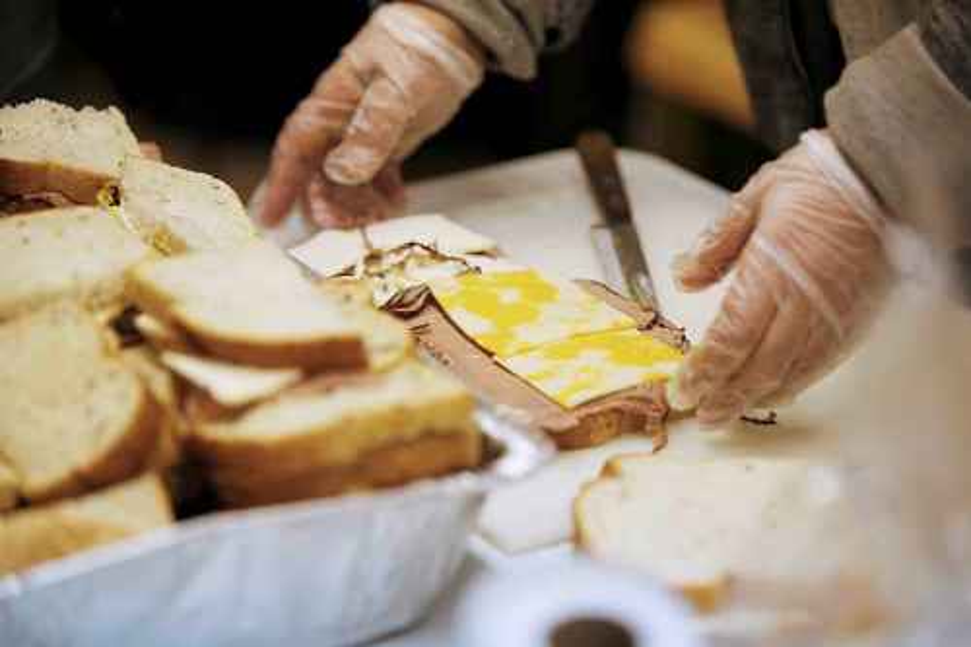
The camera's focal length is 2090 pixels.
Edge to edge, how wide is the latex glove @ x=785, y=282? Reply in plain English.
My estimate is 8.8 cm.

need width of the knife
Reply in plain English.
About 2.5 cm.

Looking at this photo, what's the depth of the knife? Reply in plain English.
The depth is 126.2 cm.

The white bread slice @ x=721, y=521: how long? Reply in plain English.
12.1 cm end to end.

